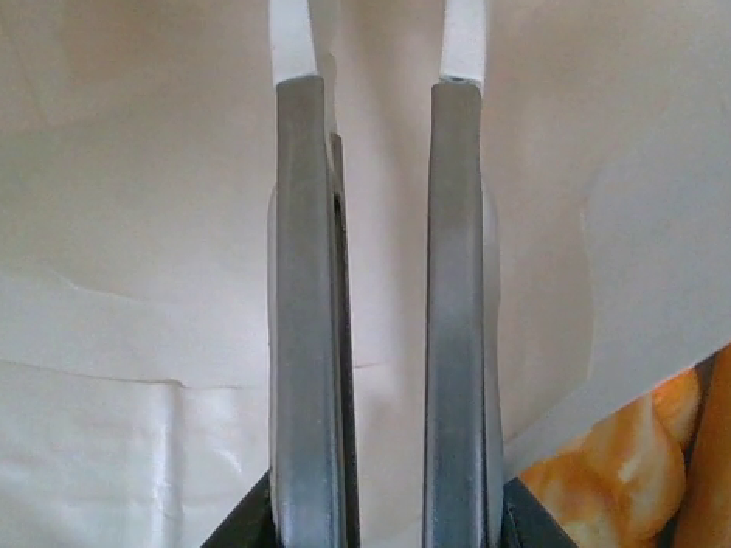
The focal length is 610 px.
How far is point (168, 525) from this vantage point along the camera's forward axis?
0.626ft

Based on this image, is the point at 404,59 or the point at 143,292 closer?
the point at 143,292

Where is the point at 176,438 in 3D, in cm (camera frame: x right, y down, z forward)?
(-6.3, 5.4, 20.1)

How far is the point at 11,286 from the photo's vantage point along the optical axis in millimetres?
204

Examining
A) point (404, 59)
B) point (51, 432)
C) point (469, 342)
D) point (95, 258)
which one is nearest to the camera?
point (469, 342)

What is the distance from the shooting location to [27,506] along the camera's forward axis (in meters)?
0.18

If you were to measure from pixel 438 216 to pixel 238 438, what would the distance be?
0.15m

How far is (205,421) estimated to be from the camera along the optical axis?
20.6cm

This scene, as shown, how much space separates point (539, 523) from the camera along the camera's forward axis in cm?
7.0

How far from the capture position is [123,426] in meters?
0.20

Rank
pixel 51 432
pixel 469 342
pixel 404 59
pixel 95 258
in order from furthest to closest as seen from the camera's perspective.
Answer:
pixel 404 59 → pixel 95 258 → pixel 51 432 → pixel 469 342

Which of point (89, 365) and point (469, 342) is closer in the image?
point (469, 342)

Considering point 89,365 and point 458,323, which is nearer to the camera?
point 458,323

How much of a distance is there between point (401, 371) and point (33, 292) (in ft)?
0.42

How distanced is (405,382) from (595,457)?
0.238 feet

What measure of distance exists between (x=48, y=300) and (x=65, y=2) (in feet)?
0.37

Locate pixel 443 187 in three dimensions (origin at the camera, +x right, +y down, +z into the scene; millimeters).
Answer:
(11, -12, 87)

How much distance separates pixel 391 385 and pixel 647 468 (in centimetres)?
9.5

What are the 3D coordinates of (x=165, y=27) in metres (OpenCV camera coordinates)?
(-0.078, -0.096, 0.241)

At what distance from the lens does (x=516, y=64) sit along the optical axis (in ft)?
0.81

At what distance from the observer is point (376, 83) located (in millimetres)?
241

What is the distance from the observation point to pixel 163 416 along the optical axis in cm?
20.2

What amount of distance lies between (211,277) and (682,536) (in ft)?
0.62
